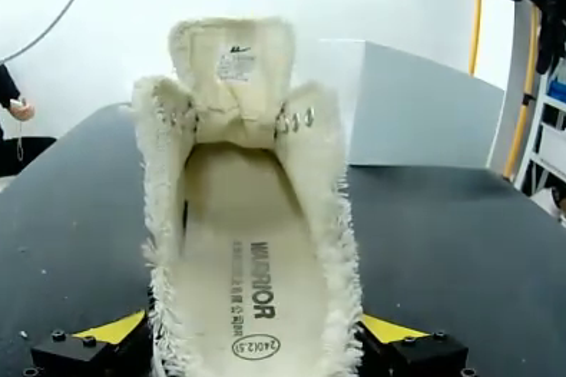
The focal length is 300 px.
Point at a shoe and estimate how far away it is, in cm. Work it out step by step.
Pixel: (255, 313)
Edges: (146, 246), (352, 233)
Span in pixels = sqrt((352 - 146)^2 + (246 - 233)^2) = 206 px
Physical span: about 7.3 cm
Distance from the camera = focal length * physical span / span in pixels = 300 * 7.3 / 206 = 10.6 cm
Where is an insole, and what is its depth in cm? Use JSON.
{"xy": [248, 280], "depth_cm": 13.1}
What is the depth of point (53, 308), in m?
0.129
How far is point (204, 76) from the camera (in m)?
0.163
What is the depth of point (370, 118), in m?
0.305
